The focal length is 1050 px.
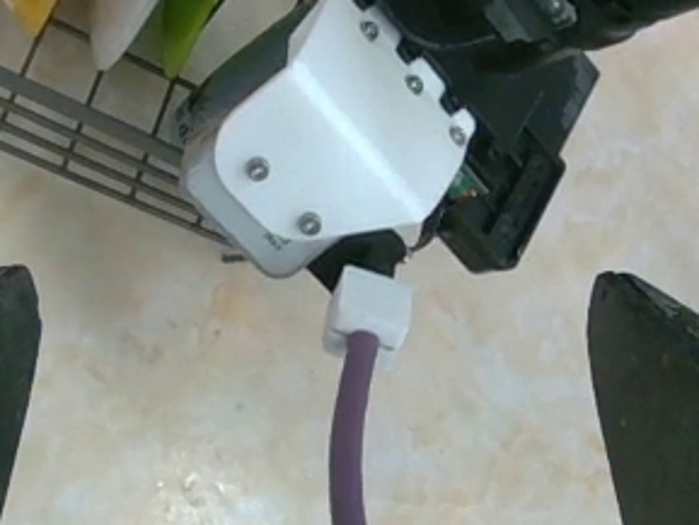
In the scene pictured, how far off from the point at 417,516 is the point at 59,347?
179mm

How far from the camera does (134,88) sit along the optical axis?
1.518 feet

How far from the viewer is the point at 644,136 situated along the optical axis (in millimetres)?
628

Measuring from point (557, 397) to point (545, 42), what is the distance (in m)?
0.296

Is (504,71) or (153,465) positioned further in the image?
(153,465)

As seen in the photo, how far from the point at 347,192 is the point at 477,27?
0.062m

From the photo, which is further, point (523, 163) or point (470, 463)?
point (470, 463)

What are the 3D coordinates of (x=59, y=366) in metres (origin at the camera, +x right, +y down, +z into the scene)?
(-0.117, 0.041, 0.420)

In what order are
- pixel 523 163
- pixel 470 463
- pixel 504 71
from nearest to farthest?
pixel 504 71
pixel 523 163
pixel 470 463

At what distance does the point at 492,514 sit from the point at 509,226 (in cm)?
21.8

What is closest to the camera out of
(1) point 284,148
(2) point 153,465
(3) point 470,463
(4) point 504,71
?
(1) point 284,148

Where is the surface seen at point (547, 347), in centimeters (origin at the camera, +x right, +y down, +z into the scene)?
(10.1, 4.2, 54.8)

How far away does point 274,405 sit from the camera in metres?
0.463

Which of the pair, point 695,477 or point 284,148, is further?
point 284,148

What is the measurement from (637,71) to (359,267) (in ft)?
1.399

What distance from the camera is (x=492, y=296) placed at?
53.9 centimetres

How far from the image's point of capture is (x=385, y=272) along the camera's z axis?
0.892 ft

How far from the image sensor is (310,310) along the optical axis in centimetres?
48.4

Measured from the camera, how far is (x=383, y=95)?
0.885ft

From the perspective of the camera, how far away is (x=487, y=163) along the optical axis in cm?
30.6

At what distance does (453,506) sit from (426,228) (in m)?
0.216

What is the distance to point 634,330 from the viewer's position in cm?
13.1

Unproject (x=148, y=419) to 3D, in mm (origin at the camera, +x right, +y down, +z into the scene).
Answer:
(-83, 64, 433)
